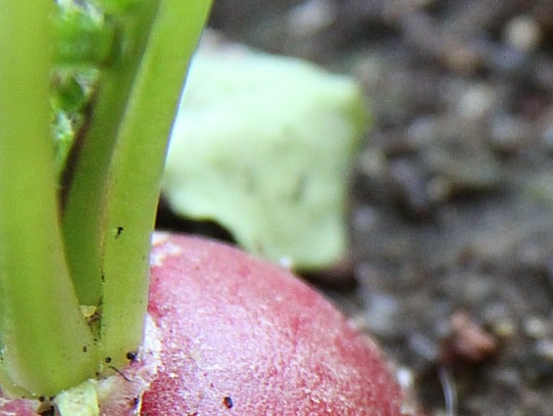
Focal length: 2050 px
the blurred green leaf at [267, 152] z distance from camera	138 mm
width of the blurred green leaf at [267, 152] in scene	15 mm
